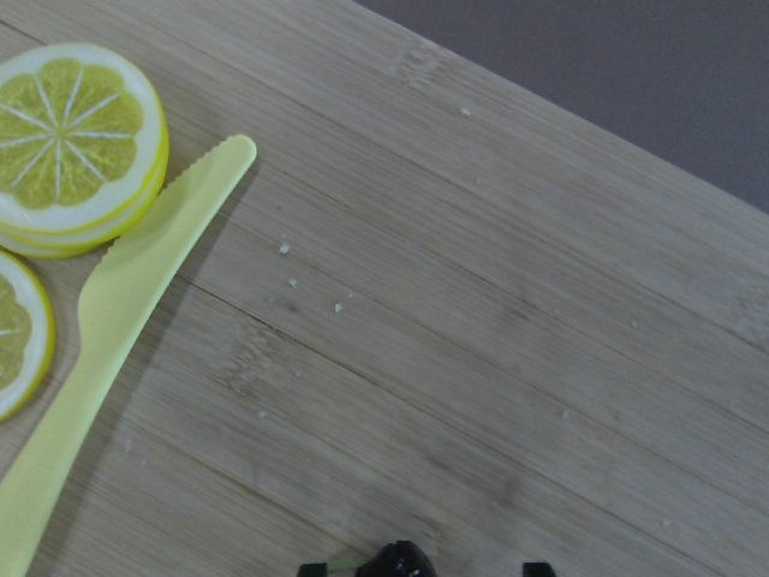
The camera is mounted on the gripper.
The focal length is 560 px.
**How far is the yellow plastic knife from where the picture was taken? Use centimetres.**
17.6 cm

